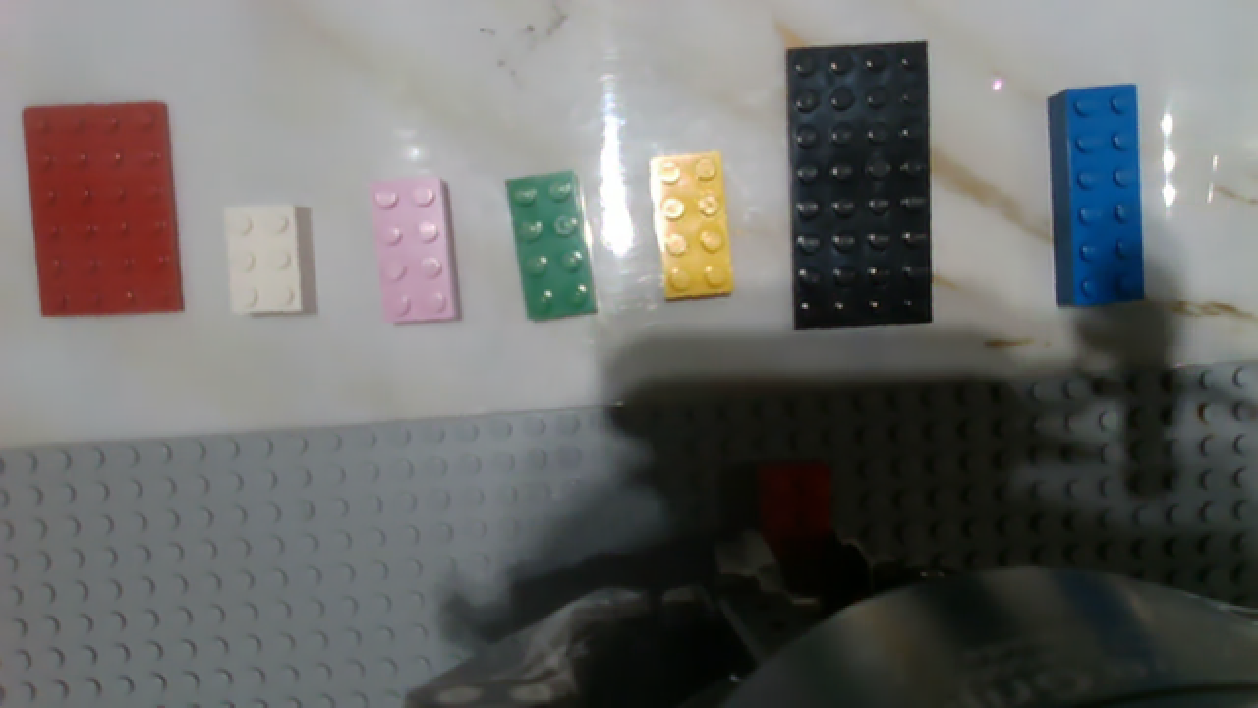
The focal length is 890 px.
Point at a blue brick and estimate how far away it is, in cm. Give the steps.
Position in the image: (1093, 117)
Opposite edges: (1092, 88), (1101, 304)
Size in pixels = √((1101 − 1092)² + (304 − 88)²) = 216 px
True size ≈ 4.8 cm
Depth = focal length × true size ÷ size in pixels = 890 × 4.8 ÷ 216 = 19.8 cm
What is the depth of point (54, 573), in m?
0.212
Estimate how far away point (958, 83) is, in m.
0.207
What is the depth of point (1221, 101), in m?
0.207
